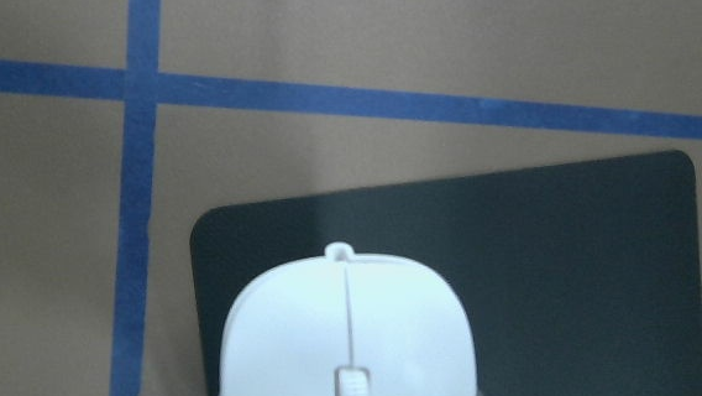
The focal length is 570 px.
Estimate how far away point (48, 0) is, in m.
0.18
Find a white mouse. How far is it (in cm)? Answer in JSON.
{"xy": [349, 347], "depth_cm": 12.1}
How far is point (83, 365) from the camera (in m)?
0.18
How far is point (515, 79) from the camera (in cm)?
21.9
